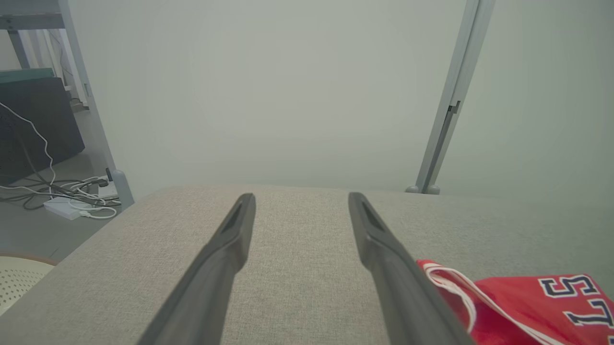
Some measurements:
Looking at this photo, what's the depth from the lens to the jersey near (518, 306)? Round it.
18 cm.

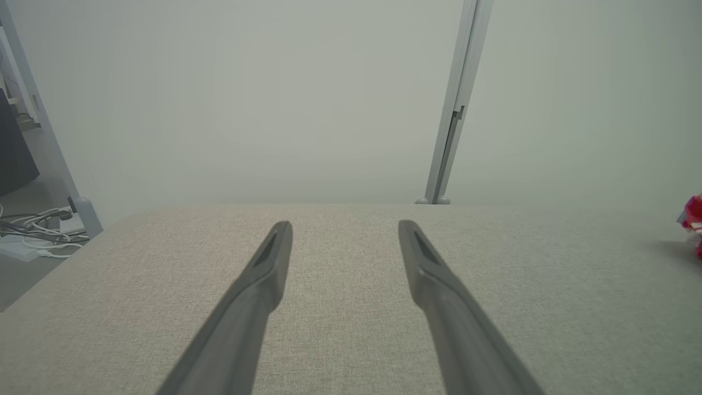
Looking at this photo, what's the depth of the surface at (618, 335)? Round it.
24 cm.

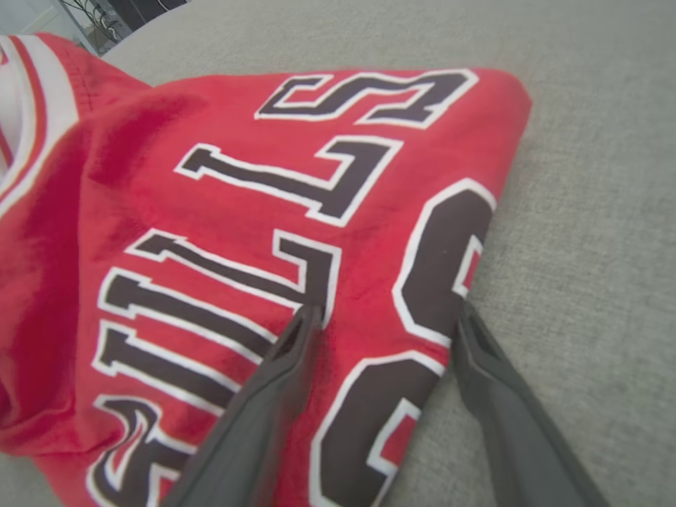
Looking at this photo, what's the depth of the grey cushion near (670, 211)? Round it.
8 cm.

